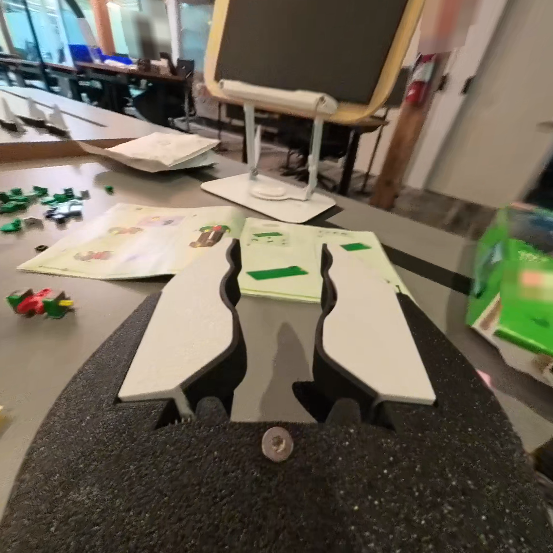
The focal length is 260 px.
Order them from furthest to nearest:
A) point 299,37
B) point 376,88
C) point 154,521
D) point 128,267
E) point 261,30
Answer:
point 261,30, point 299,37, point 376,88, point 128,267, point 154,521

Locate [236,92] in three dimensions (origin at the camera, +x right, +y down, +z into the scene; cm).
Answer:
(-6.4, -29.6, 40.6)

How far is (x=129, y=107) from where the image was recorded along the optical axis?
3.901m

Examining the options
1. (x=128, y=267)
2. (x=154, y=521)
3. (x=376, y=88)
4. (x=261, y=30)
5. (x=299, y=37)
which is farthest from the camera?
(x=261, y=30)

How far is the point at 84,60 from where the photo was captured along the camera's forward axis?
298.7 centimetres

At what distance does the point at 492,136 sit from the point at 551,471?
12.374 feet

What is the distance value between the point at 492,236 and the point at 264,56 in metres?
0.415

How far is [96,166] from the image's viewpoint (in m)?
0.517

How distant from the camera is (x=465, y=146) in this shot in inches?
114.82

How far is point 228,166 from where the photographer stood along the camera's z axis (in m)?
0.636

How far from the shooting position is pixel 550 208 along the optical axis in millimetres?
2796

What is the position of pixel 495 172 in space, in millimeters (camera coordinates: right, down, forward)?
(2458, -1176, 2863)

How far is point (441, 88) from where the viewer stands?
275.9 centimetres

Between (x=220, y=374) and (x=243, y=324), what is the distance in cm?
16.2

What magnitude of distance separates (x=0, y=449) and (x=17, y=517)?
0.146 meters

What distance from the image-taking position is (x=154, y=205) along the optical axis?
1.322ft

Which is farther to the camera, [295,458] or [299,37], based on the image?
[299,37]

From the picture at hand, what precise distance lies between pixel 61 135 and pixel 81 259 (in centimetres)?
48.1

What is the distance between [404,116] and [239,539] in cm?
257.1

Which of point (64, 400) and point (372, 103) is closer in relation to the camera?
point (64, 400)

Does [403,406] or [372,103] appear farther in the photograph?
[372,103]

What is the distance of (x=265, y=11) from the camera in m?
0.371

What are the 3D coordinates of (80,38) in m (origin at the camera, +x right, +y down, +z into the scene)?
(-3.288, -3.993, 4.233)
